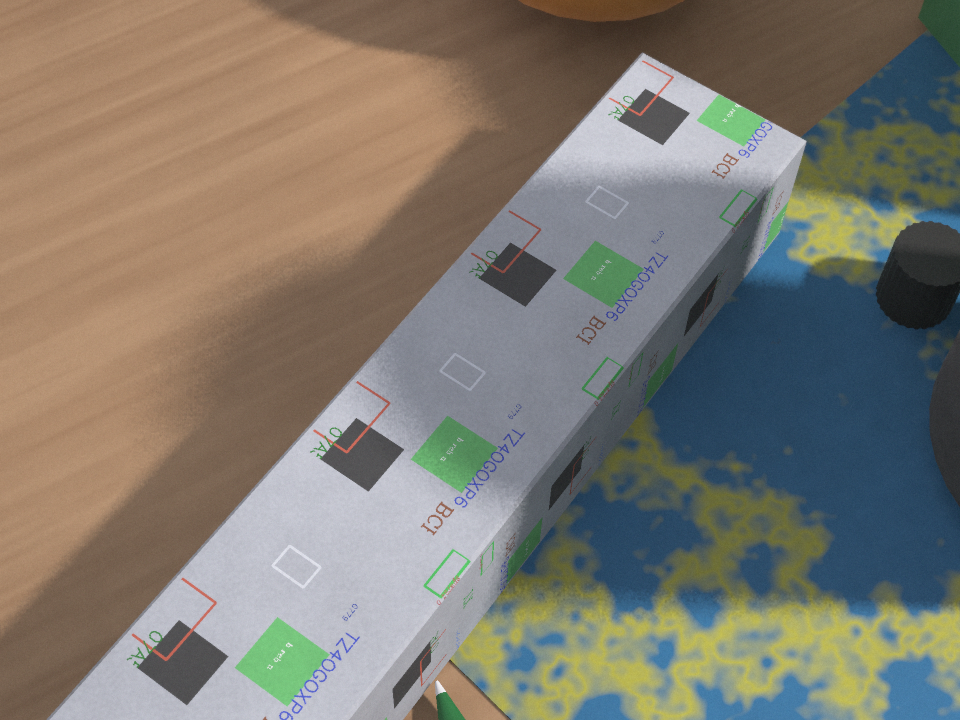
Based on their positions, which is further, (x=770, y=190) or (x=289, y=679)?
(x=770, y=190)

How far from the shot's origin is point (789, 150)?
347 mm

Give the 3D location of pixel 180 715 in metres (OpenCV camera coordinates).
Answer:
(-0.052, 0.062, 0.281)

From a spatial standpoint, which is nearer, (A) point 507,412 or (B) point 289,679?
(B) point 289,679

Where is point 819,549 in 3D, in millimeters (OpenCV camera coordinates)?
(71, 40, 338)

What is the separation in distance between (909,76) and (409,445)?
0.179m

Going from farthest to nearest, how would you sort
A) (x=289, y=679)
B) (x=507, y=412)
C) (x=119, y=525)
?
(x=119, y=525), (x=507, y=412), (x=289, y=679)

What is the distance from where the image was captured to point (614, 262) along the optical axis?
0.332 metres

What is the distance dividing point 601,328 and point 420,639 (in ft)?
0.241

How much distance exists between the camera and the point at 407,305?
36.9 cm

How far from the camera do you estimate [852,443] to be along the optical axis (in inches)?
13.83

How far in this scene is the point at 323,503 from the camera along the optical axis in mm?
302

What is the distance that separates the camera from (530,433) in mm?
311

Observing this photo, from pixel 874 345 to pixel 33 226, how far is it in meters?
0.197

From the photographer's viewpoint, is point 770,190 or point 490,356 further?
point 770,190

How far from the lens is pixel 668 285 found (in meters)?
0.329

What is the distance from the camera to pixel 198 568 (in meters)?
0.295

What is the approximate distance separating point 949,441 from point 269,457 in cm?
14.4

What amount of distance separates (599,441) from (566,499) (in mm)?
14

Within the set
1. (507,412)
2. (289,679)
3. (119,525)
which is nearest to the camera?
(289,679)

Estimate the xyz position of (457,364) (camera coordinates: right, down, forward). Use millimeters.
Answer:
(-4, 1, 318)

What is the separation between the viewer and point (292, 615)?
0.291 metres

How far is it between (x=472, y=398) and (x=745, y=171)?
8.1 cm
